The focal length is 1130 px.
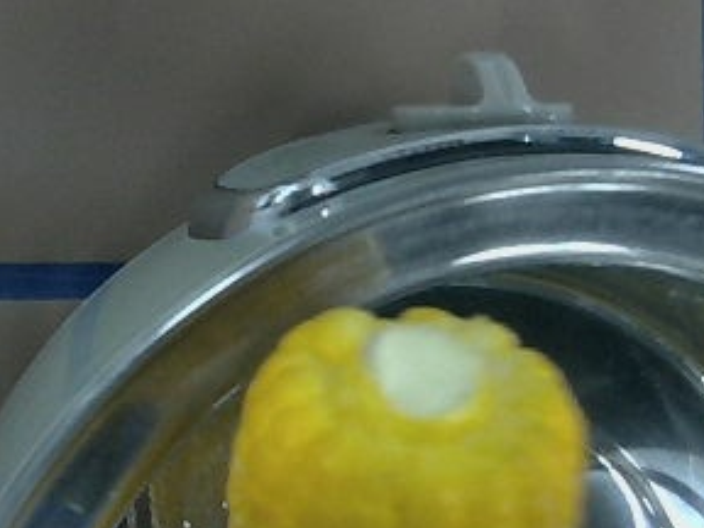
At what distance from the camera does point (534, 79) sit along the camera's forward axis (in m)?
0.335

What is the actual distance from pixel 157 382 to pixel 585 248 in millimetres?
80

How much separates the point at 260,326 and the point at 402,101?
0.150m

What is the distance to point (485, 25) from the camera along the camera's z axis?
1.087 feet

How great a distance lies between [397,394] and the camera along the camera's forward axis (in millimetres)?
179

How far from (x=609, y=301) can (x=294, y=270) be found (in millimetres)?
99

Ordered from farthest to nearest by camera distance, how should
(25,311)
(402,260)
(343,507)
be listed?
(25,311)
(402,260)
(343,507)

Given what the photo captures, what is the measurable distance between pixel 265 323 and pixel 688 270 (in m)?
0.081

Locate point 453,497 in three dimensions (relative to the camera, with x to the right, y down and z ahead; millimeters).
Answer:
(15, 35, 172)

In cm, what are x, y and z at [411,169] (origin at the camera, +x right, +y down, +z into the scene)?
(1.1, -1.7, 20.6)

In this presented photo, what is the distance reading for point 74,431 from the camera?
181 mm

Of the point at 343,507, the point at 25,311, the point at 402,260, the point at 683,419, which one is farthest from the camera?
the point at 25,311

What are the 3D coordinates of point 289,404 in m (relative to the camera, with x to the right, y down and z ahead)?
(-0.010, 0.022, 0.178)

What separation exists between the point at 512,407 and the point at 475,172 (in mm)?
45

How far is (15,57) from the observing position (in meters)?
0.304

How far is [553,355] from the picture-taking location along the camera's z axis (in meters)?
0.274

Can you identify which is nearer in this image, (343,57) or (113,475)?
(113,475)

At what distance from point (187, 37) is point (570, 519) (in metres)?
0.188

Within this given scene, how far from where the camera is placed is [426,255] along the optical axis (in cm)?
19.8

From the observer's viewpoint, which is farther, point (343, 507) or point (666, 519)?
point (666, 519)

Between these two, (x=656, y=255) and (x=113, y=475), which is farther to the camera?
(x=656, y=255)

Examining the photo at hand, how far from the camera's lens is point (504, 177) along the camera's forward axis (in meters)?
0.200

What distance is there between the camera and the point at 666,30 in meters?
0.344
